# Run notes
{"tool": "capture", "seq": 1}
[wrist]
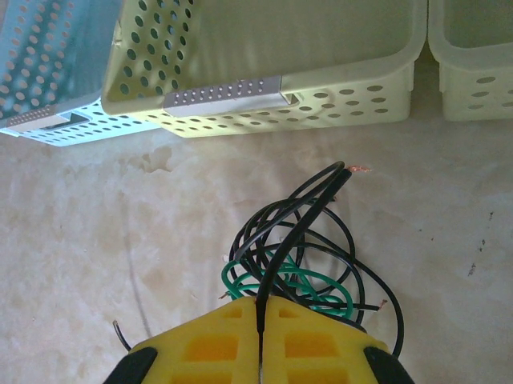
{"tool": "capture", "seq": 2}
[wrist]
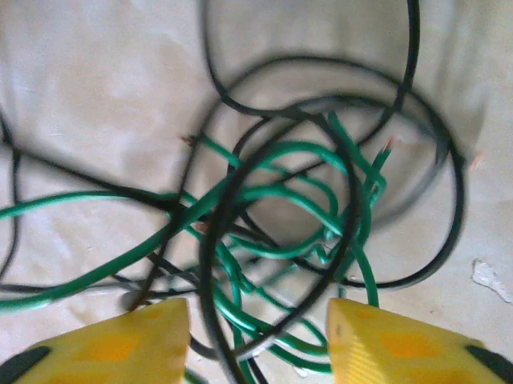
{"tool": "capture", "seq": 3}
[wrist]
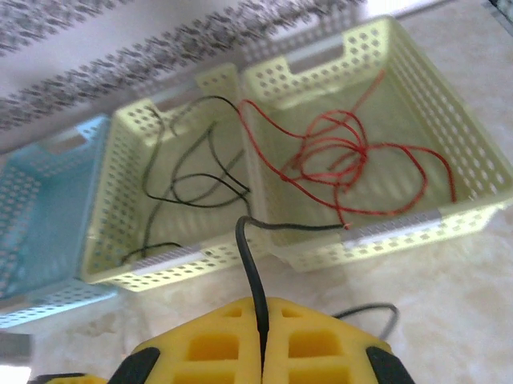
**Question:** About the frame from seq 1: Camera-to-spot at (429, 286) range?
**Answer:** 183 mm

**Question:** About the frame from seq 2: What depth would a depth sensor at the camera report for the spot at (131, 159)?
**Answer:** 152 mm

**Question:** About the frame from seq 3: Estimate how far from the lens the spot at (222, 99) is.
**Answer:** 483 mm

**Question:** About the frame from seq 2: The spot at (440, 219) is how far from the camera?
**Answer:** 111 mm

